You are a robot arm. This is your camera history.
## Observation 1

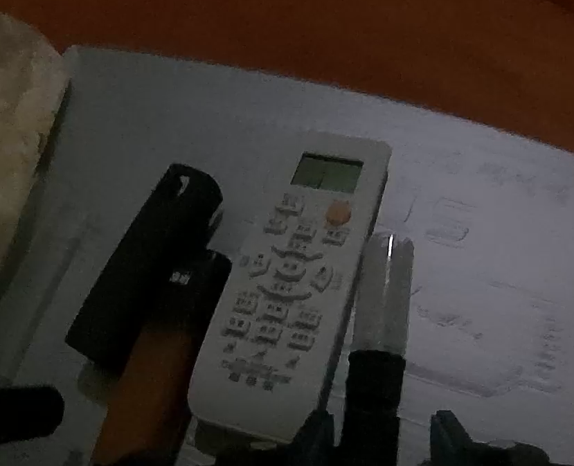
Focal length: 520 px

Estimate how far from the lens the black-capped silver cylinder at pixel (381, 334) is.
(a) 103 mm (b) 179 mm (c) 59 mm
(b)
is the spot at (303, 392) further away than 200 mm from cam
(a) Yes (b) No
(b)
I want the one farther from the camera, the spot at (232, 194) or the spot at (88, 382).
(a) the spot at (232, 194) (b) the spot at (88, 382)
(a)
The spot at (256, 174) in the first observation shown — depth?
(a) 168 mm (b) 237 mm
(b)
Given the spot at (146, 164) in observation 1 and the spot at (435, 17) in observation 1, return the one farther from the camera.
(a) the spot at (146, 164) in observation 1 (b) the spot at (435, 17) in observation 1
(b)
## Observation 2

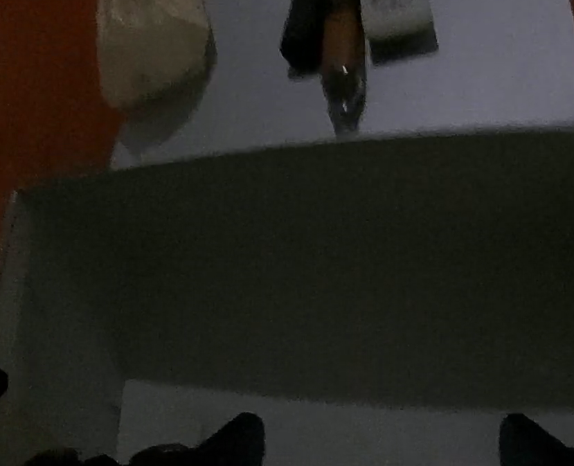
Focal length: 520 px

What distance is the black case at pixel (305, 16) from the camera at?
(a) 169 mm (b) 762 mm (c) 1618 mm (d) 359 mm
(d)
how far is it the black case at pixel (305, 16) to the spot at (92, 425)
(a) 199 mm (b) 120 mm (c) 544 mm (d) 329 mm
(d)
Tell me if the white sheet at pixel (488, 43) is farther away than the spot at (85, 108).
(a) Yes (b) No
(b)
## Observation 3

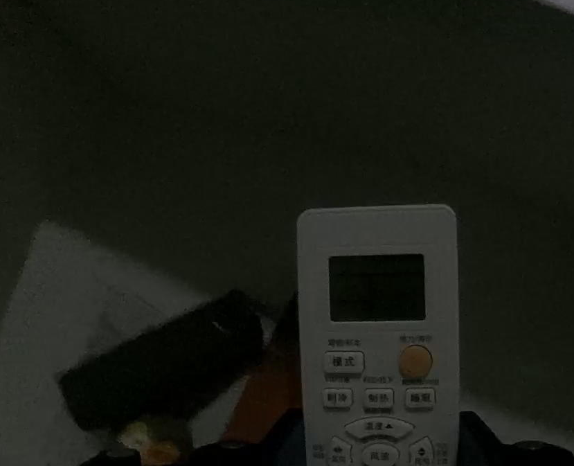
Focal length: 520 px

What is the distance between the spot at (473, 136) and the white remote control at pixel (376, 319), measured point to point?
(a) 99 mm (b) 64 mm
(a)
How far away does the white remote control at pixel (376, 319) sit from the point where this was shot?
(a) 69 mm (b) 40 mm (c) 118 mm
(c)
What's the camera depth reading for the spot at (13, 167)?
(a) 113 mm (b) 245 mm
(b)
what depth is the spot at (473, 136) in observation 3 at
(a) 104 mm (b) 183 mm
(b)
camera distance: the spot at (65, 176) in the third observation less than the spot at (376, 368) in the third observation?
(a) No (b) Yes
(a)
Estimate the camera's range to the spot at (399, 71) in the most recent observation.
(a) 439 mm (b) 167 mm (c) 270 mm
(b)
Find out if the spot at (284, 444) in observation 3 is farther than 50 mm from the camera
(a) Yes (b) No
(a)
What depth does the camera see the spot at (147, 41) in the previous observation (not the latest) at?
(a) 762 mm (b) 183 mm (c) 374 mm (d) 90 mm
(c)
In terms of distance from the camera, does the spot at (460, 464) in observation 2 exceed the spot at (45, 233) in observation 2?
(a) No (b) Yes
(a)
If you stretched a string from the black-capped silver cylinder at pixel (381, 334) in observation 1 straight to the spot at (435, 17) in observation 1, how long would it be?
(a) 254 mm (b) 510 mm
(a)
